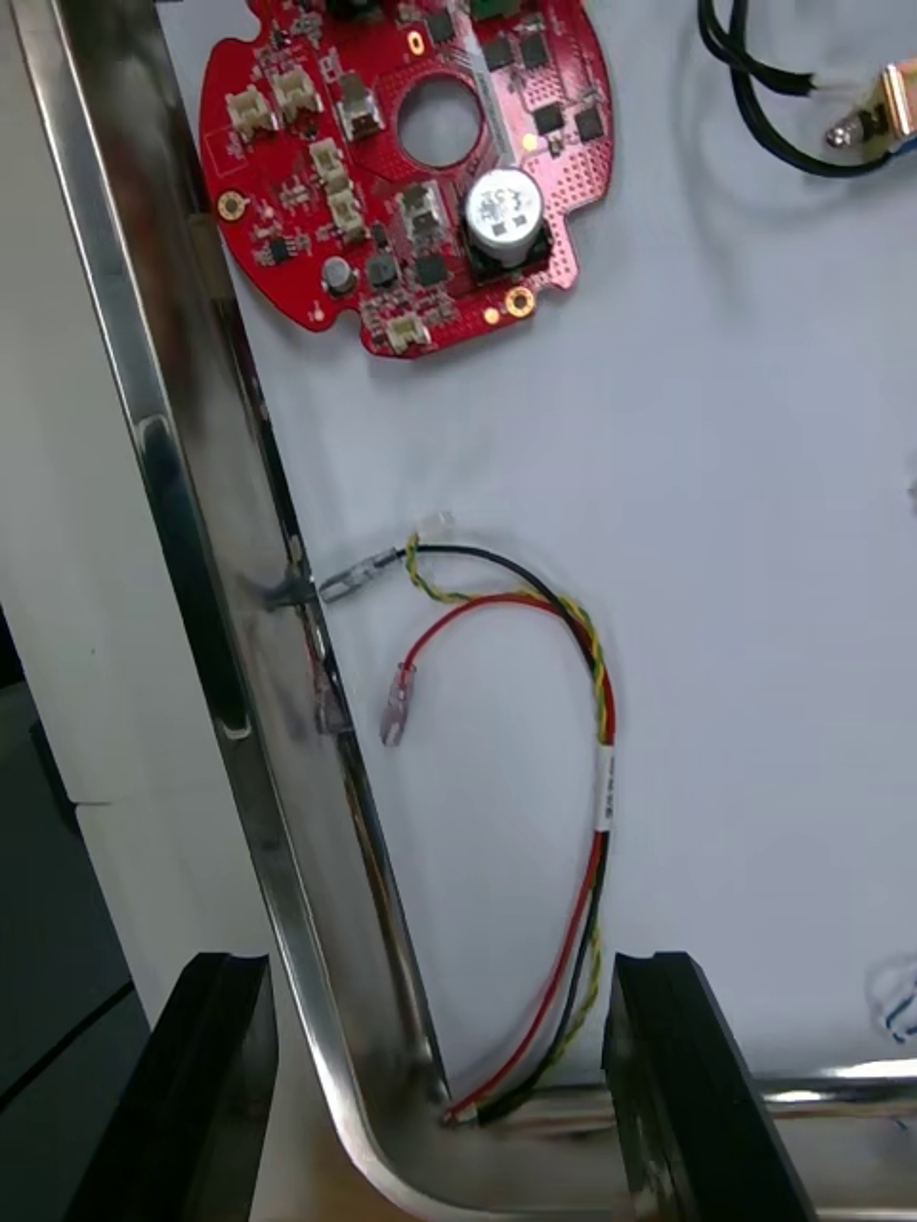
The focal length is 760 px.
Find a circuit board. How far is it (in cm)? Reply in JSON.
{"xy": [304, 159], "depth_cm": 16.5}
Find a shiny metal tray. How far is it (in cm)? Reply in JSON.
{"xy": [123, 149], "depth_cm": 16.1}
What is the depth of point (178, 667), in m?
0.215
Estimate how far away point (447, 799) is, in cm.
20.3
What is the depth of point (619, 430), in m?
0.175
